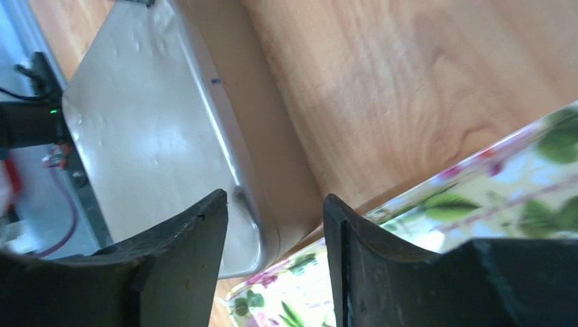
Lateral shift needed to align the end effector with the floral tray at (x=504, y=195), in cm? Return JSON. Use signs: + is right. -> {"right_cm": 11}
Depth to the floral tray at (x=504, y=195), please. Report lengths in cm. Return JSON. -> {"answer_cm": 14}
